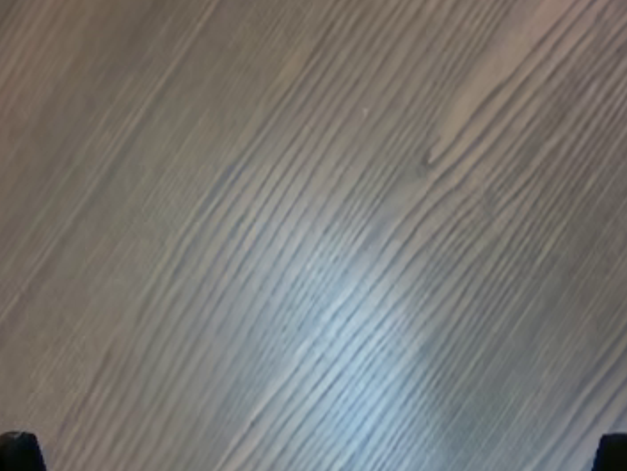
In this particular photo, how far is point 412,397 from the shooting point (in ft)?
1.243

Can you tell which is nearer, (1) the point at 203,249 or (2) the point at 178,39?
(1) the point at 203,249

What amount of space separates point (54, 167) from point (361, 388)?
0.984 feet

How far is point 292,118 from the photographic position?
1.400ft

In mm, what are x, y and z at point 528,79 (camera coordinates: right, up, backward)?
(145, 105, -393)

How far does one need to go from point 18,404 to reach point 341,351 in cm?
26.0

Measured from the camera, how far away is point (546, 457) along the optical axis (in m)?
0.356

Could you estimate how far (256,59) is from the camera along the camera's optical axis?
44.0cm

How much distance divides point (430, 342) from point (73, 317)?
0.271 metres

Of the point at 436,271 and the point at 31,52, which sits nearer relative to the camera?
the point at 436,271

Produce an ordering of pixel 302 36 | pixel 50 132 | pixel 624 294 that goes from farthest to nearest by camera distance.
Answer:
1. pixel 50 132
2. pixel 302 36
3. pixel 624 294

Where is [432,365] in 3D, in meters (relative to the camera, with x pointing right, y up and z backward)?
(0.079, -0.086, -0.379)

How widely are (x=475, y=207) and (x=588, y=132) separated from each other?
0.285 feet

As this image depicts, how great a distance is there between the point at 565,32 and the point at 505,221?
0.134m

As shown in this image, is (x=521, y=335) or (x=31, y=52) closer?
(x=521, y=335)

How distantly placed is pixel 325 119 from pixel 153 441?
266 mm

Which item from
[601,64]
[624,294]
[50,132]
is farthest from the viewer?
[50,132]

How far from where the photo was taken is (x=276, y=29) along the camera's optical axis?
0.440 metres

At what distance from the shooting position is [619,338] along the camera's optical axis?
358 millimetres

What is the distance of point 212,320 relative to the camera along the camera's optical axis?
418mm

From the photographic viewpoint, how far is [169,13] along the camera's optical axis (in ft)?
1.516

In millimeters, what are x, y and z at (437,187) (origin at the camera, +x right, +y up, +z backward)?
(85, 32, -396)

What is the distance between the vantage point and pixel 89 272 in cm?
44.5
